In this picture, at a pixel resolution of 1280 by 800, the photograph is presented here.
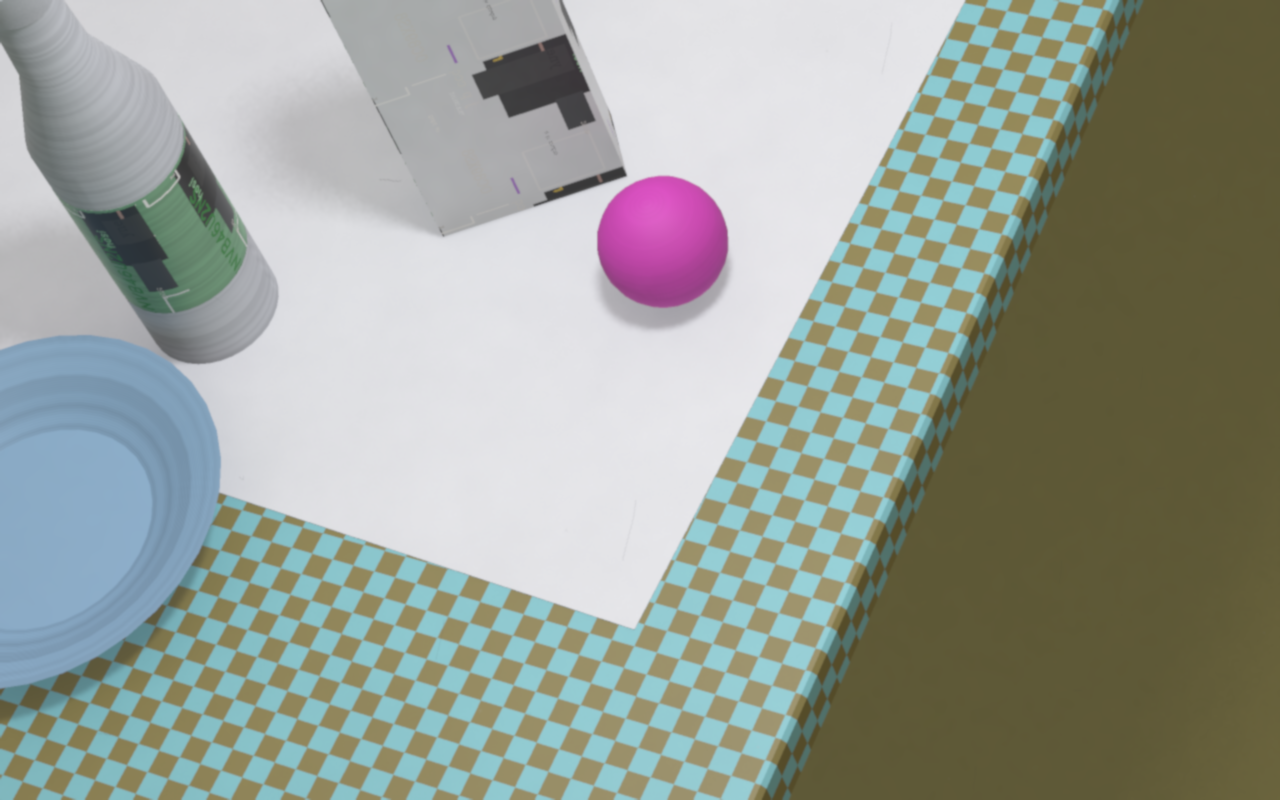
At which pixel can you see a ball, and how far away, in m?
(662, 241), 1.349 m

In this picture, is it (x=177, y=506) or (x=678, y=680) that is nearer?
(x=678, y=680)

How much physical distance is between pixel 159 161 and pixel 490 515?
0.197 meters

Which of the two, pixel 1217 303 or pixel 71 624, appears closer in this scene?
pixel 71 624

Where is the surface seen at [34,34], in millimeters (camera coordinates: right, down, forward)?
(-234, -141, 1279)

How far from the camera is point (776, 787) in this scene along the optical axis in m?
1.270

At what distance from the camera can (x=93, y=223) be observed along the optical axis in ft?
4.451

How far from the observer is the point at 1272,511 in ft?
7.172

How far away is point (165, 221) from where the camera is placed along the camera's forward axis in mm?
1361

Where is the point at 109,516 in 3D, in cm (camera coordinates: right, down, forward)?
(-22.5, 4.9, 140.2)

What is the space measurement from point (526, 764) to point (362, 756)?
0.069 m

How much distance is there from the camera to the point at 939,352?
1346 millimetres

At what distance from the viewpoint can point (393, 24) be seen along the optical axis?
1.330 metres

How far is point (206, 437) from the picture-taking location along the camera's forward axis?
1391 mm

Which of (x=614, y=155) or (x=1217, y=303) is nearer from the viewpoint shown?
(x=614, y=155)

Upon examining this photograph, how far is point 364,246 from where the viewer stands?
4.764 ft

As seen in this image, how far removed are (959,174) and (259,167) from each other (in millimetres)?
322

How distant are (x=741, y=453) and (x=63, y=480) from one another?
298mm
